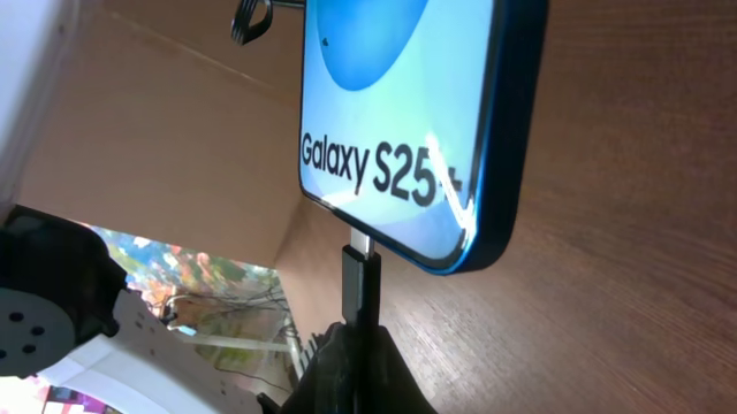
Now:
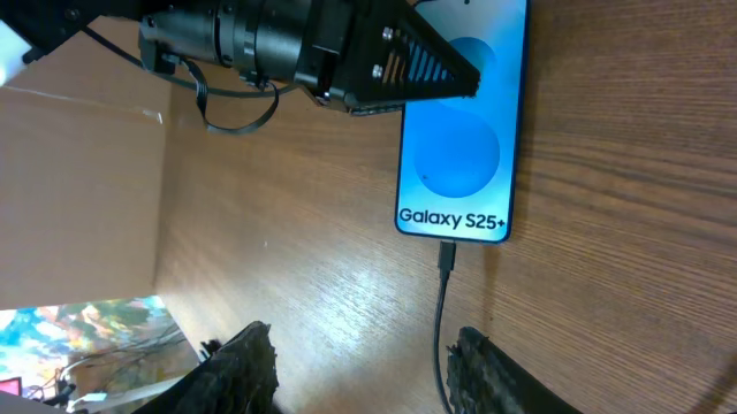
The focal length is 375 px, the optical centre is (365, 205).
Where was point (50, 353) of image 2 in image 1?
[165, 280]
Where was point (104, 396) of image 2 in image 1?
[193, 332]
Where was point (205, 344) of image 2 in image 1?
[315, 336]
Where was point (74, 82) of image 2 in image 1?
[273, 72]
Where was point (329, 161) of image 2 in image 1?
hidden
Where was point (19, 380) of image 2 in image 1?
[140, 293]
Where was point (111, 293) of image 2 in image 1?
[241, 256]
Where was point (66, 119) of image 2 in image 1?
[258, 101]
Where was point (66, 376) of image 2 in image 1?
[171, 304]
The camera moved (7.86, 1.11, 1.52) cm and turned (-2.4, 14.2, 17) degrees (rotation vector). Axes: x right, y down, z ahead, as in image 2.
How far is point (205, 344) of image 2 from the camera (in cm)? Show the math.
Match in image 1: (315, 336)
Lens distortion: small
Corrected for the turn = (315, 336) rotated by (2.4, -14.2, -17) degrees = (259, 348)
Parallax in x = 259 - 205 = 54 px
Pixels from centre = 259 - 365 = -106 px
Depth = (focal length * move right - pixels from centre * move ahead) / parallax = (375 * 7.86 - (-106) * 1.52) / 54 = (2947.5 - (-161.12)) / 54 = 3108.62 / 54 = 57.6 cm
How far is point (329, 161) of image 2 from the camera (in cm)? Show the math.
Match in image 1: hidden, so can't triangulate
Depth by eye: about 37.7 cm
